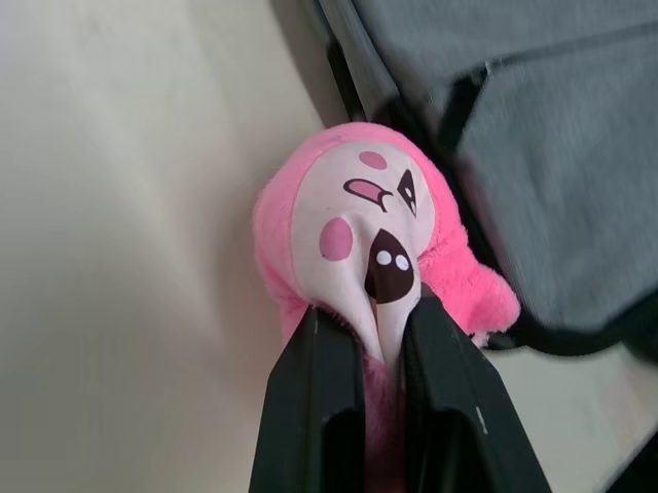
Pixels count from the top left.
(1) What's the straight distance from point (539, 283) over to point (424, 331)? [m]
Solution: Approximately 0.07m.
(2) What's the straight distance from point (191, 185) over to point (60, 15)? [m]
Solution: Approximately 0.07m.
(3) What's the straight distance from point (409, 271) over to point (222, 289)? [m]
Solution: Approximately 0.07m.
